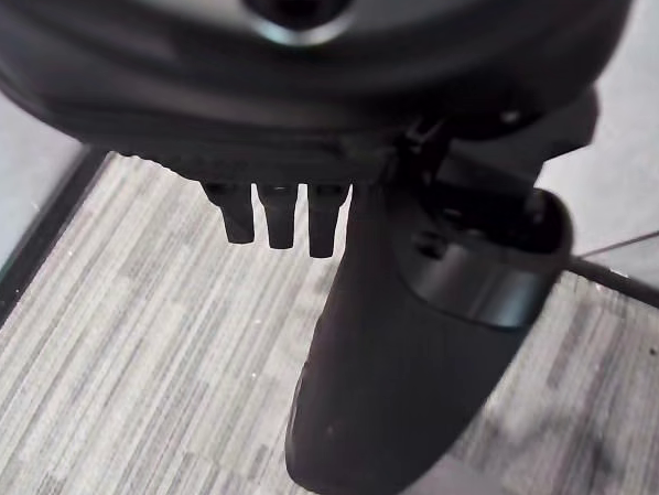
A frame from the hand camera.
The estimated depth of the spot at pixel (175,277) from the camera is 63.7 cm.
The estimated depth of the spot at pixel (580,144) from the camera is 5.2 cm.
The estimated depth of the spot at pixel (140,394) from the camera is 58.3 cm.
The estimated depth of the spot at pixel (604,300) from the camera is 65.8 cm.
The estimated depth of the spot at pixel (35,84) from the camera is 4.9 cm.
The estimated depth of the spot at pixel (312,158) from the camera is 6.3 cm.
